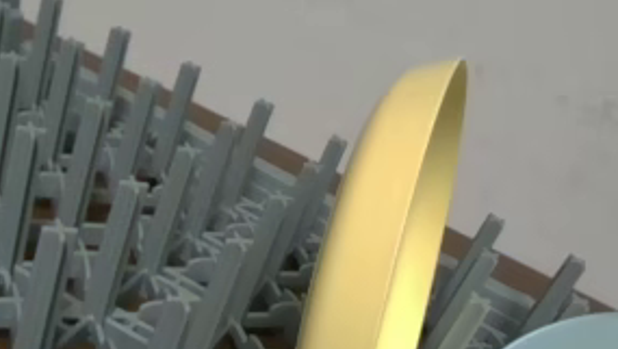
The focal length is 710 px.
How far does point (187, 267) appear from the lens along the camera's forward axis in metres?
0.387

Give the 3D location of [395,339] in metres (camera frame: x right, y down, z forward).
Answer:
(0.040, 0.078, 0.327)

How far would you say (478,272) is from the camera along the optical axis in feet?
1.237

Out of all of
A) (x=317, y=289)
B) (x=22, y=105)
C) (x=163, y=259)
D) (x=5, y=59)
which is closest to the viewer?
(x=317, y=289)

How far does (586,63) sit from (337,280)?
444 mm

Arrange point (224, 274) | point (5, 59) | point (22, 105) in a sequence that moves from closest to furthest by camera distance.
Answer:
1. point (224, 274)
2. point (5, 59)
3. point (22, 105)

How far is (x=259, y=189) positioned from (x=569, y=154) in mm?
257

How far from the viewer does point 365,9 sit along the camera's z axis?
588 millimetres

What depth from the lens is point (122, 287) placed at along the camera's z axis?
355mm

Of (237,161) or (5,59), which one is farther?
(237,161)

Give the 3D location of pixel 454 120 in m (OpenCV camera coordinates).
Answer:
(0.059, -0.022, 0.296)

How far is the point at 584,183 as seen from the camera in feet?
1.906

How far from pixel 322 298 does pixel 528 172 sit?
450 millimetres

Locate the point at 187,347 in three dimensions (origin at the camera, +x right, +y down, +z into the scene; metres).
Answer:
(-0.056, 0.080, 0.316)

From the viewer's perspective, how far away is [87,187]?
37.6cm

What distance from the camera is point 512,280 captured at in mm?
579

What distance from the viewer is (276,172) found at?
0.514 meters

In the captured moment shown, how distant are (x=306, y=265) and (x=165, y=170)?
4.62 inches

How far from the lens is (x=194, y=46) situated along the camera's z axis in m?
0.638

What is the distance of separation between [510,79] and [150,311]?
1.187 ft

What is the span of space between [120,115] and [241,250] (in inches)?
10.67

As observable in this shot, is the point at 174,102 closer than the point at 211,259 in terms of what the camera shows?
No

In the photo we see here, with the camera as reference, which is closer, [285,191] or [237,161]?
[237,161]
